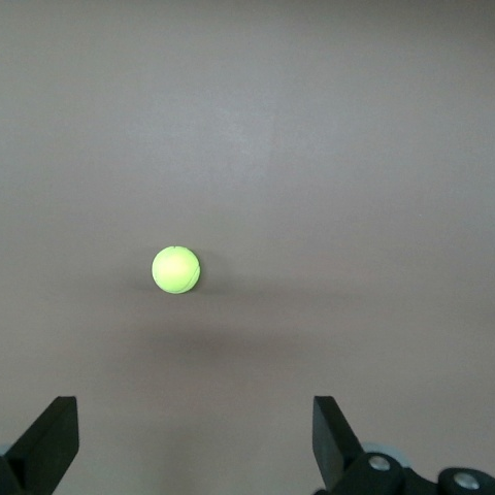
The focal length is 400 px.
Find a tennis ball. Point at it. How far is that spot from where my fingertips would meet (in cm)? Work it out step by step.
Where the fingertips would meet: at (196, 403), depth ≈ 16.4 cm
Tennis ball: at (175, 267), depth ≈ 53.4 cm
Forward = object depth - fingertip depth = 53.4 - 16.4 = 37.0 cm
Right of the fingertips ≈ -5.1 cm
Down from the fingertips ≈ -4.1 cm
Total distance = √(forward² + right² + down²) = √(37.0² + (-5.1)² + (-4.1)²) = 37.6 cm
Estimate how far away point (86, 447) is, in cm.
62.2
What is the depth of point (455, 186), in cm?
55.4
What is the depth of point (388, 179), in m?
0.556
